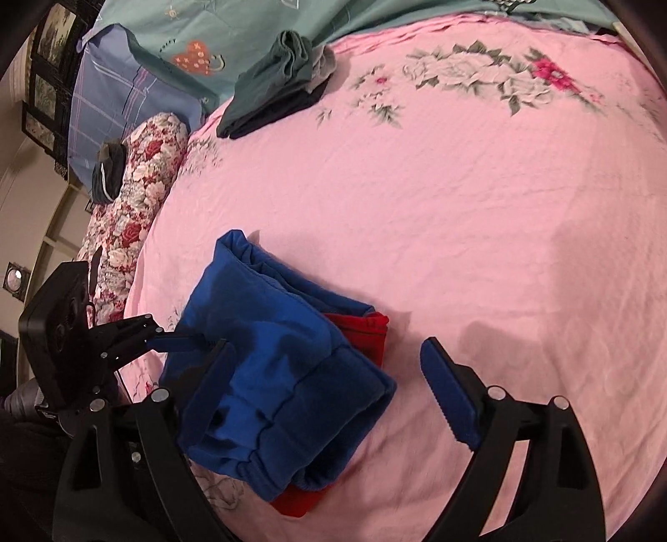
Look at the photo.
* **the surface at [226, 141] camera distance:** 50.4 centimeters
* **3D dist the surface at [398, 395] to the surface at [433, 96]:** 31.0 centimeters
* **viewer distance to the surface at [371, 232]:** 21.1 centimeters
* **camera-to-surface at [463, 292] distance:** 15.3 centimeters
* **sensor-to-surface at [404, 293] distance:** 17.6 centimeters
